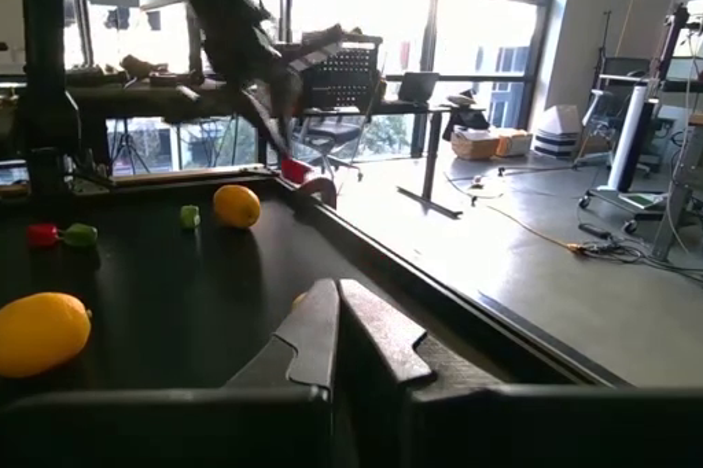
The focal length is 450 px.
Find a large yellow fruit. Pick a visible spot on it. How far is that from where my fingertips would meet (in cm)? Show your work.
Where the fingertips would meet: at (344, 298), depth: about 10.9 cm
Large yellow fruit: at (32, 336), depth: about 31.4 cm
Forward = object depth - fingertip depth = 31.4 - 10.9 = 20.5 cm
Right of the fingertips: about -20.2 cm
Down from the fingertips: about 6.3 cm
Straight-line distance = sqrt(forward^2 + right^2 + down^2) = sqrt(20.5^2 + (-20.2)^2 + 6.3^2) = 29.5 cm
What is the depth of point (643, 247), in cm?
281.7
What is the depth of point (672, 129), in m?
4.32
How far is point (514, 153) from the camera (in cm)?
515.2
